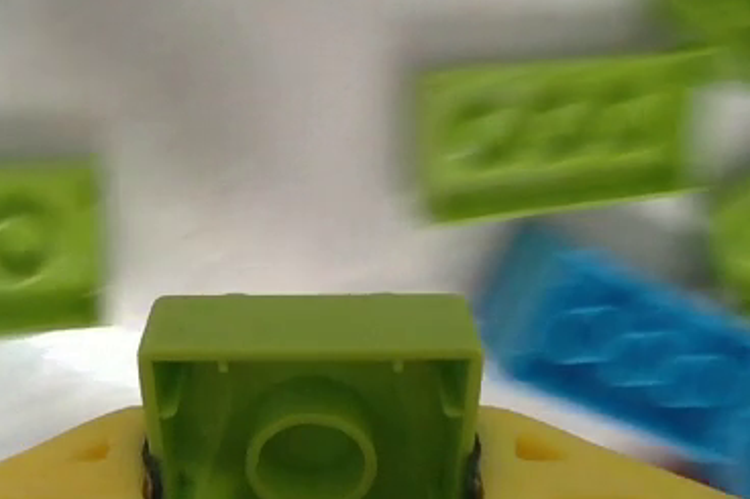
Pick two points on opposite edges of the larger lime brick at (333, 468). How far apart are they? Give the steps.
Real size ≈ 2.9 cm
Opposite edges: (159, 468), (465, 468)
Size in pixels = 465 - 159 = 306 px
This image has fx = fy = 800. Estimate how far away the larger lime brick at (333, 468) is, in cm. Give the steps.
Distance = focal length × real size / size in pixels = 800 × 2.9 / 306 = 7.6 cm
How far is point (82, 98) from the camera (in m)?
0.153
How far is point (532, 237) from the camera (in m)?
0.172
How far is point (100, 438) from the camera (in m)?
0.082
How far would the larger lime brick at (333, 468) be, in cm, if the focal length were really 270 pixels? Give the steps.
Distance = focal length × real size / size in pixels = 270 × 2.9 / 306 = 2.6 cm
